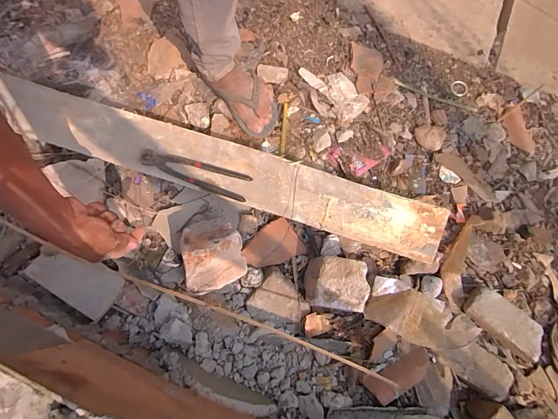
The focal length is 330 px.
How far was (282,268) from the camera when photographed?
28.90 inches

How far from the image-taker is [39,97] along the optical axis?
0.68m

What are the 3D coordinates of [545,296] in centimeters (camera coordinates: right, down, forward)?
(58.7, 19.2, 72.9)

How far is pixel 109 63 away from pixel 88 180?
340mm

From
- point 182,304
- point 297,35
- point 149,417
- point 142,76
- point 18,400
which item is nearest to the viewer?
point 18,400

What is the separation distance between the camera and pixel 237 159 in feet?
2.22

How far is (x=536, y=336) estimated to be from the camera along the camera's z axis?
657 mm

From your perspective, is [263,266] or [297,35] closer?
[263,266]

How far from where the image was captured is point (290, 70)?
0.87 meters

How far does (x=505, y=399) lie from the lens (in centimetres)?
64.3

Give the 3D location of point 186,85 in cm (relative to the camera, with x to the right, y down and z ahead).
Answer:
(-22.4, -30.0, 80.4)

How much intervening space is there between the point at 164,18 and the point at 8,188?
0.73 meters

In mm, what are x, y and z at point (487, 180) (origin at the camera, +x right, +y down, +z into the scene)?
(531, -74, 841)

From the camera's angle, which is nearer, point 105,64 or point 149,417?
point 149,417

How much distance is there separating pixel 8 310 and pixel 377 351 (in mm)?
661

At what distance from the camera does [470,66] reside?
3.138ft

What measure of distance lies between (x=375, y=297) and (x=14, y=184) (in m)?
0.61

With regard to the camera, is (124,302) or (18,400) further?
(124,302)

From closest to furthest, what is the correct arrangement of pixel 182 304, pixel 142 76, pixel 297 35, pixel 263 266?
pixel 182 304 → pixel 263 266 → pixel 142 76 → pixel 297 35

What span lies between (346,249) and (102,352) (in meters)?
0.50

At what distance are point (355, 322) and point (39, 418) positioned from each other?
1.781ft

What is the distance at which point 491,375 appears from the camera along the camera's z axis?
65.3cm

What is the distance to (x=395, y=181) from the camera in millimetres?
823
